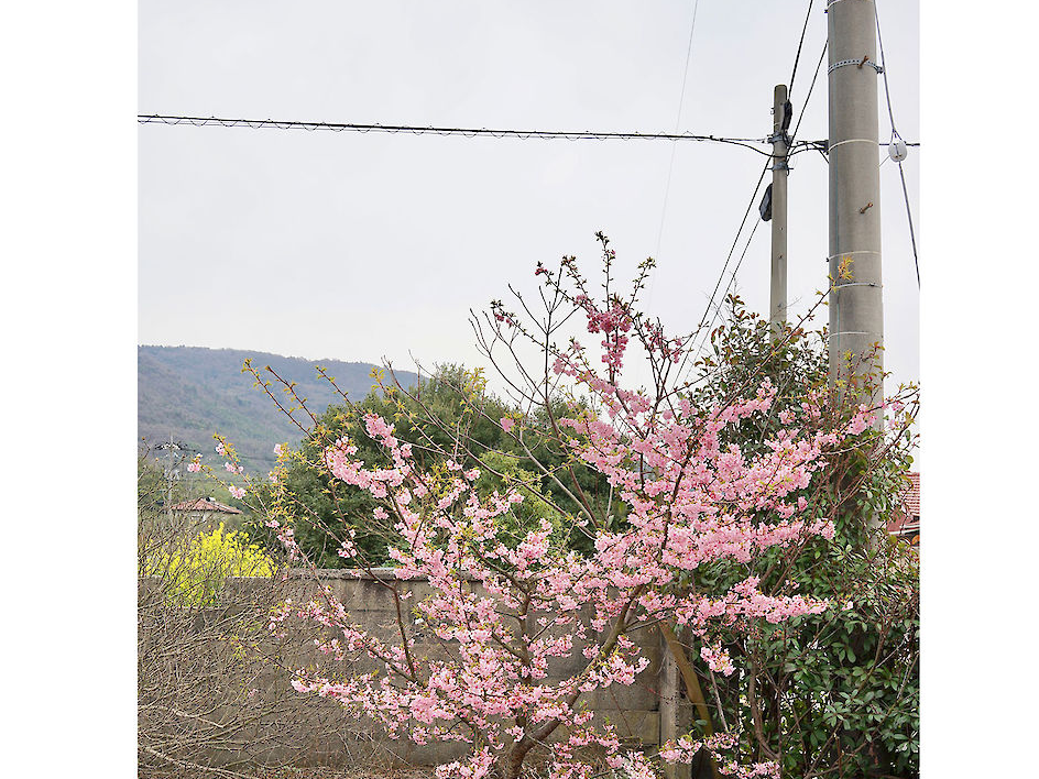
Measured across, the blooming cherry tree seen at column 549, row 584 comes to 235 cm.
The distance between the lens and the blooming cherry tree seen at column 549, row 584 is 457 cm.
